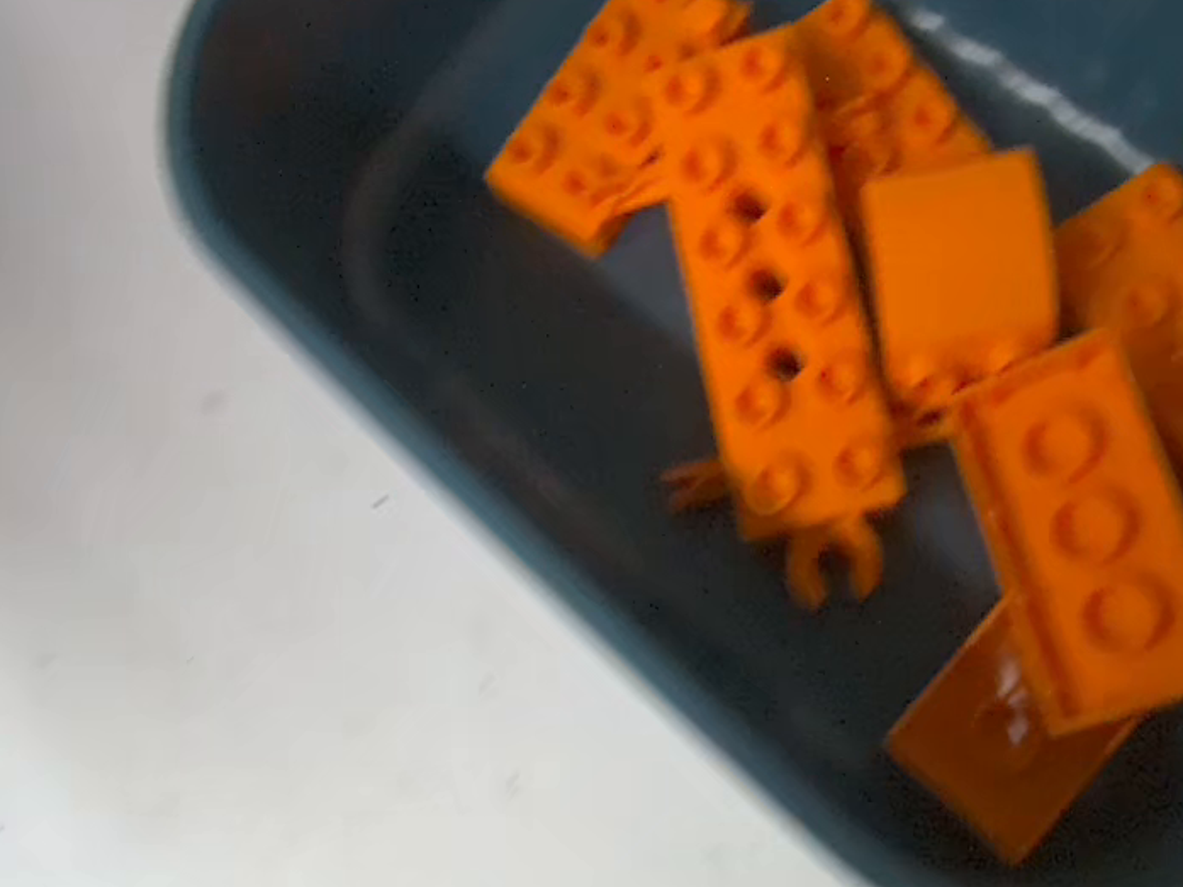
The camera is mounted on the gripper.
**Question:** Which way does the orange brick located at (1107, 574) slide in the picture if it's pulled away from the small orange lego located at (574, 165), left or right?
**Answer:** Right.

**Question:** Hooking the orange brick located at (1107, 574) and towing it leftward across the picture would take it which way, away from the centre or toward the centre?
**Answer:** Toward the centre.

